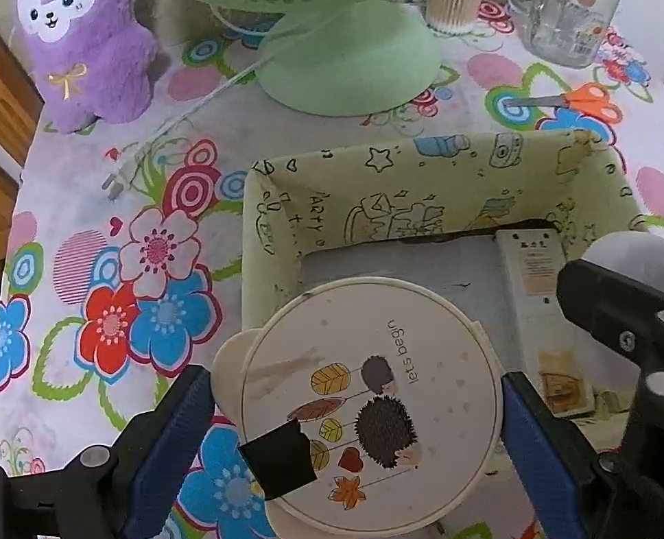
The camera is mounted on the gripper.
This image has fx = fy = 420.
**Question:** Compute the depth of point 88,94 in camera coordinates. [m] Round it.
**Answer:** 0.32m.

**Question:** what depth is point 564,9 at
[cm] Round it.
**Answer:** 29cm.

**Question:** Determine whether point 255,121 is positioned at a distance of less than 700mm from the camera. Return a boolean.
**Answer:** True

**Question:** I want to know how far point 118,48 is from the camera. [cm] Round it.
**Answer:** 30cm.

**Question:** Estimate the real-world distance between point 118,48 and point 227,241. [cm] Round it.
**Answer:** 21cm.

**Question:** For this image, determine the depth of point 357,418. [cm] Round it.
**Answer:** 11cm.

